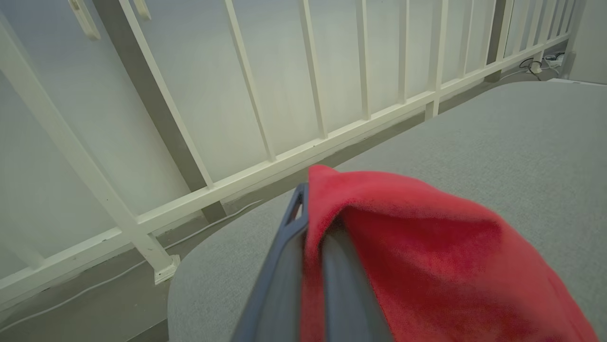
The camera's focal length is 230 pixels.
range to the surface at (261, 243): 262 millimeters.
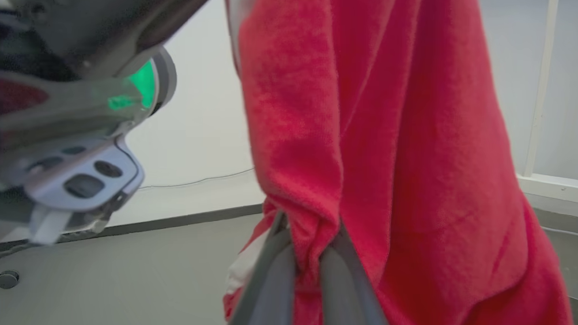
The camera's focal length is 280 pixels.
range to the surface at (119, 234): 1129 millimeters.
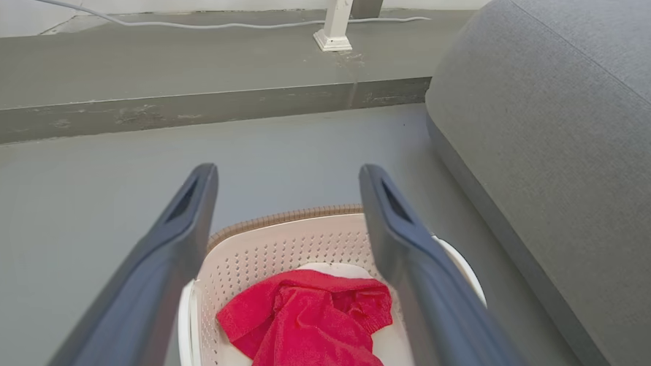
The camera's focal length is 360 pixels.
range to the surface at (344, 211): 432 millimeters.
